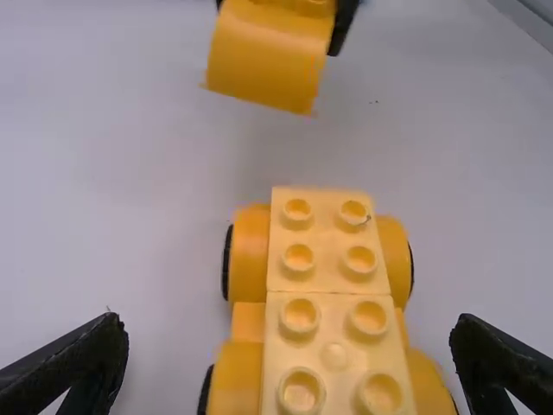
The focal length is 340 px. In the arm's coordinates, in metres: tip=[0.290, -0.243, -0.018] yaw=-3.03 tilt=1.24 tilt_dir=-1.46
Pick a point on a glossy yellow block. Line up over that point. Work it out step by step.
Glossy yellow block: at (270, 45)
Spot straight below the gripper: (285, 333)
Offset right in the picture ≈ -0.004 m
Offset up in the picture ≈ 0.058 m
Picture right, in the arm's axes = (cos(yaw), sin(yaw)) = (cos(-3.03), sin(-3.03)) = (-0.994, -0.111)
Picture up, in the arm's axes = (-sin(yaw), cos(yaw)) = (0.111, -0.994)
Move = offset right × picture right + offset up × picture up = -0.004 × (-0.994, -0.111) + 0.058 × (0.111, -0.994) = (0.010, -0.057) m
Goal = tip + move = (0.290, -0.243) + (0.010, -0.057) = (0.300, -0.300) m
Distance to move = √(0.010² + (-0.057)²) = 0.058 m
Lined up already (within 0.02 m)? 0.058 ≥ 0.02, so no
